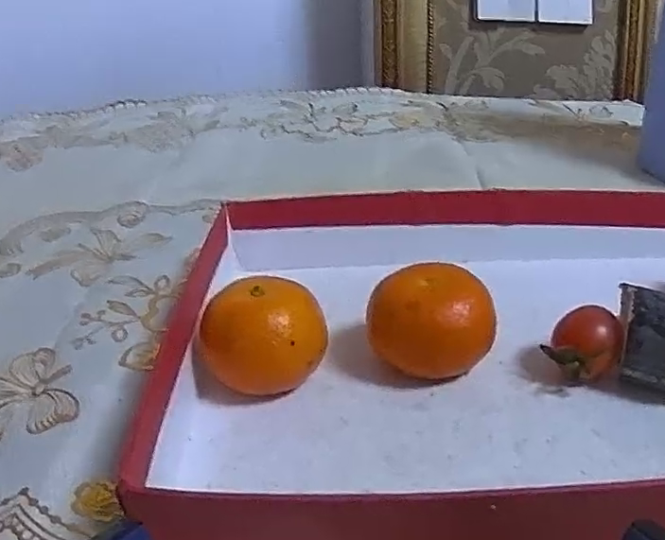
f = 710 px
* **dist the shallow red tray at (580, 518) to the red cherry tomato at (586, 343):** 8.9 centimetres
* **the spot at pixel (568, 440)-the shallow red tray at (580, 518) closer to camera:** the shallow red tray at (580, 518)
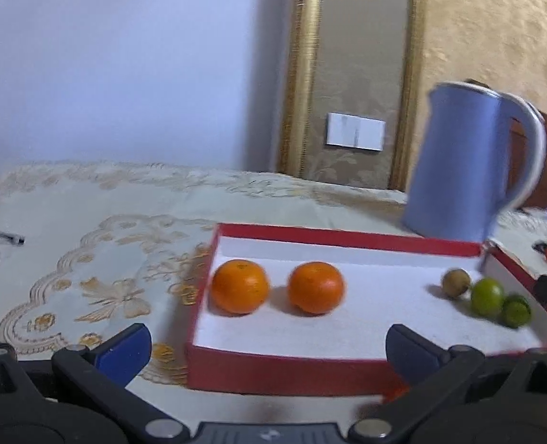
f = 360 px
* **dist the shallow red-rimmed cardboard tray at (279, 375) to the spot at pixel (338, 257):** 19.8 centimetres
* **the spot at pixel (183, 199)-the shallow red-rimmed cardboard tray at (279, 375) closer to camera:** the shallow red-rimmed cardboard tray at (279, 375)
